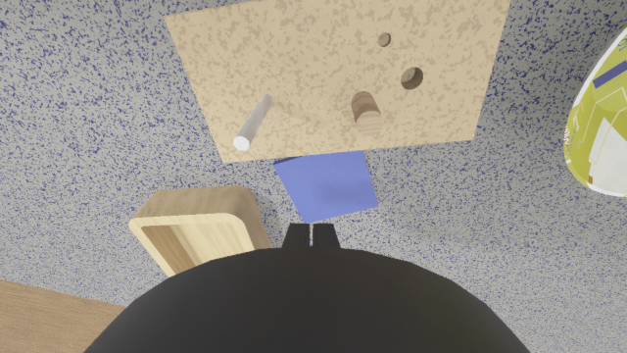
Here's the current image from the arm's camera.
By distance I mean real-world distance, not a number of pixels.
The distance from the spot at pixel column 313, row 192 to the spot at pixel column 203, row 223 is 8.4 cm.
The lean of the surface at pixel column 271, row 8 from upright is 90 deg.
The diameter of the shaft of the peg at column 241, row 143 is 0.5 cm.
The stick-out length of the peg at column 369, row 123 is 2.1 cm.
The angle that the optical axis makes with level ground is 54 deg.
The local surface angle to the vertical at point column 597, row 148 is 45 deg.
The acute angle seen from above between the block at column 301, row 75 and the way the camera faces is 79 deg.
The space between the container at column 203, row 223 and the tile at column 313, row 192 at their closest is 2.5 cm.
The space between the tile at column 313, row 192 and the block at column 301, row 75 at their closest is 0.6 cm.
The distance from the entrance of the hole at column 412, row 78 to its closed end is 1.1 cm.
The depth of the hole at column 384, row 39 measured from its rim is 0.4 cm.
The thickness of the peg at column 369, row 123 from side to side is 0.9 cm.
